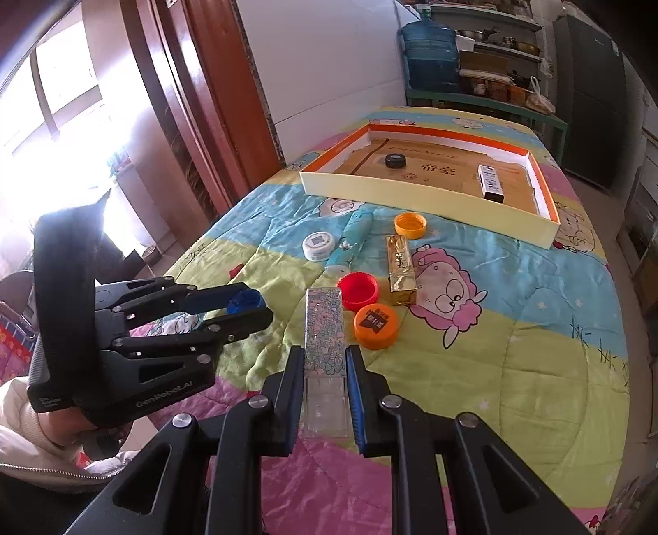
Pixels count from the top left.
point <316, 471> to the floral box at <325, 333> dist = 8.3 cm
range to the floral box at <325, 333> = 12.4 cm
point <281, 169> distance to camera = 39.1 cm
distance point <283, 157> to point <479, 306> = 39.7 cm
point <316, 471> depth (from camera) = 11.7 cm
